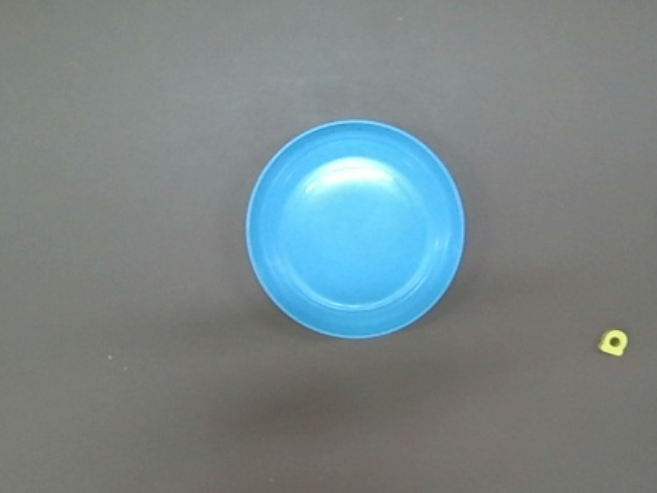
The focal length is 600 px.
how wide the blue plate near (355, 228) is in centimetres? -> ~20.1 cm
